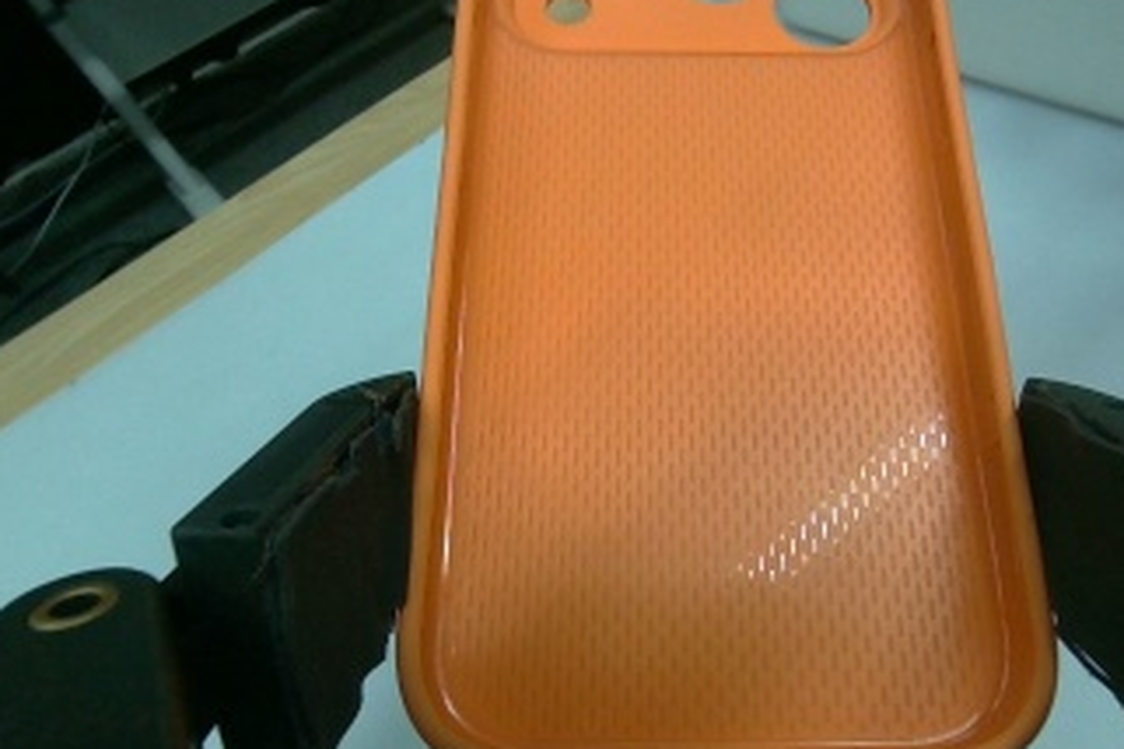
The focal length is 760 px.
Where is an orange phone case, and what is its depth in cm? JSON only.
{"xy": [716, 411], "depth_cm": 9.7}
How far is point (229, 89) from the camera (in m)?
1.815
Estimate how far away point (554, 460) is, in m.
0.095
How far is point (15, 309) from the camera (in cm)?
145.2
